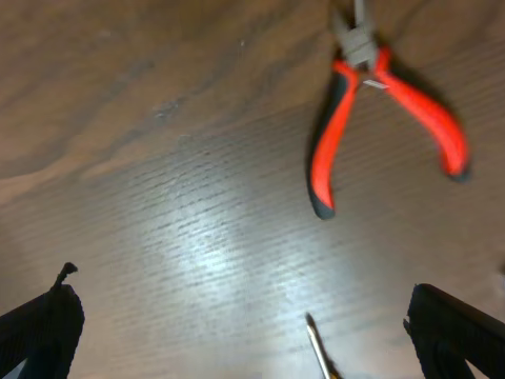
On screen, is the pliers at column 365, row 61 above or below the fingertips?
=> above
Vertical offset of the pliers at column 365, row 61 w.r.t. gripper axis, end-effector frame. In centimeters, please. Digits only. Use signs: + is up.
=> 5.9
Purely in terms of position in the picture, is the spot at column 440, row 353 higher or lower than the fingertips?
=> lower
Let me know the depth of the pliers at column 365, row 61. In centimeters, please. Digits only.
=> 15.8
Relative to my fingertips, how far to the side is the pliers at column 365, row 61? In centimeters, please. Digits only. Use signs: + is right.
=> 5.7
